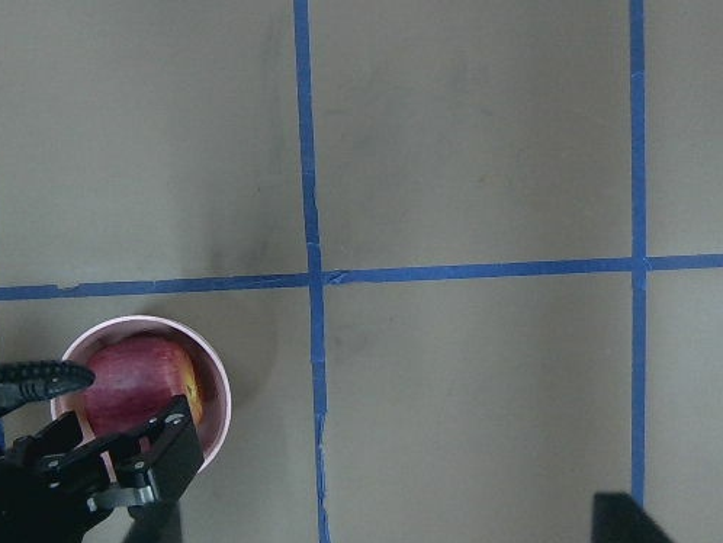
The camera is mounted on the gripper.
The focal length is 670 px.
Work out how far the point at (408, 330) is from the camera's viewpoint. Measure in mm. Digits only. 498
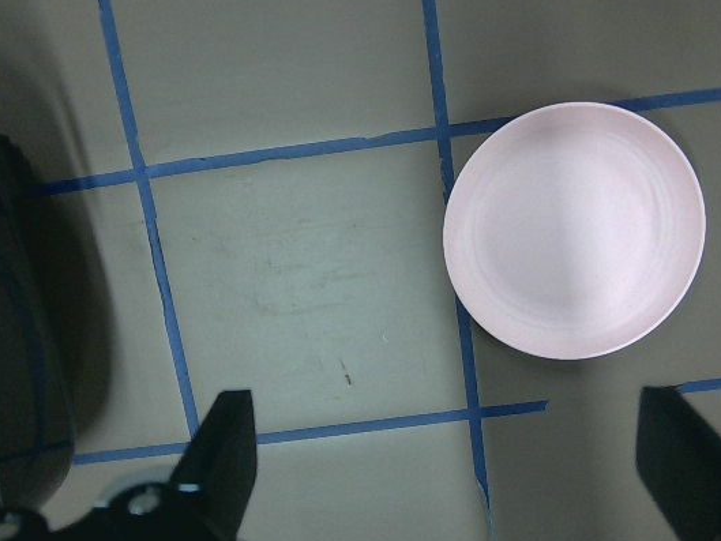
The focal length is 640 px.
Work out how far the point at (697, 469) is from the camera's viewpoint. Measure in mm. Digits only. 111
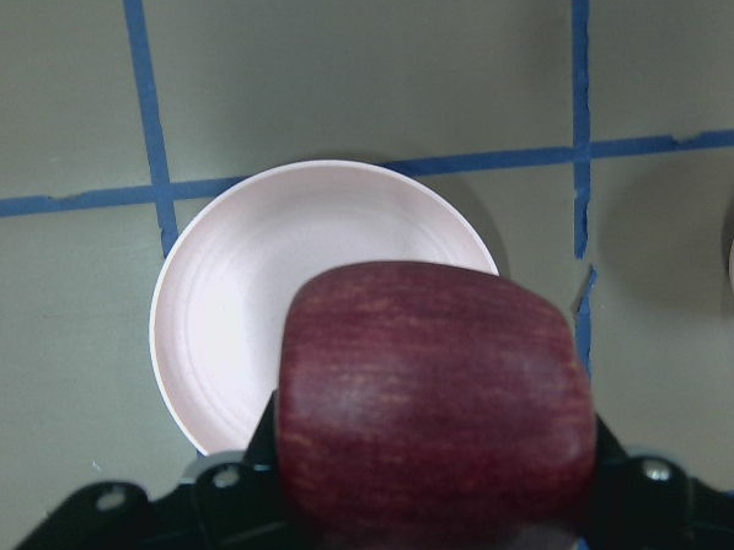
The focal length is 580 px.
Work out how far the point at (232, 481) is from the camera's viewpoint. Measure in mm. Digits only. 108
